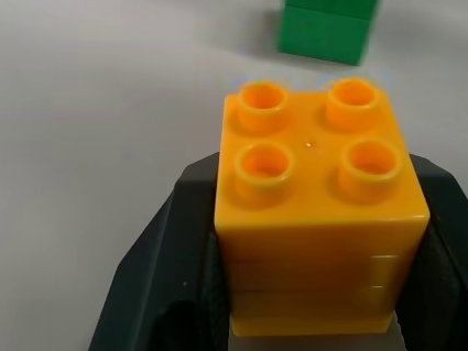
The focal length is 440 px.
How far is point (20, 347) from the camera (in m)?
0.078
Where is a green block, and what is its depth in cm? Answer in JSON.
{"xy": [325, 36], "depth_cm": 14.9}
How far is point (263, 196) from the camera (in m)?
0.064
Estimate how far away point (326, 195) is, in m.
0.067
